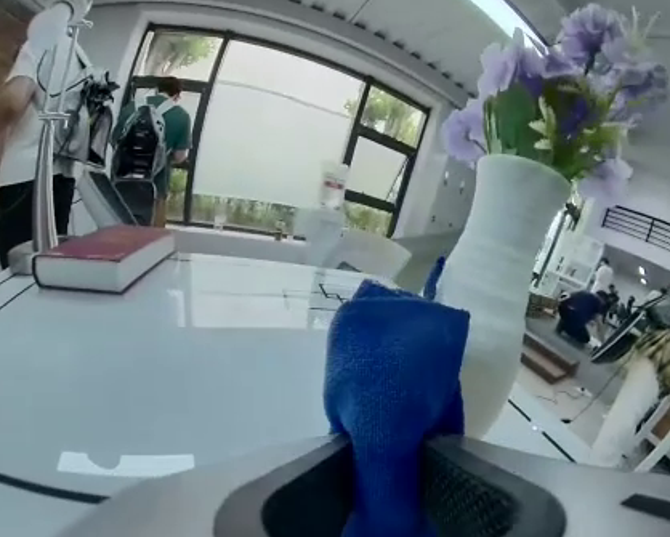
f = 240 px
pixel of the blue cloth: x=391, y=430
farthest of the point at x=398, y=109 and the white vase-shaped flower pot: point at x=398, y=109
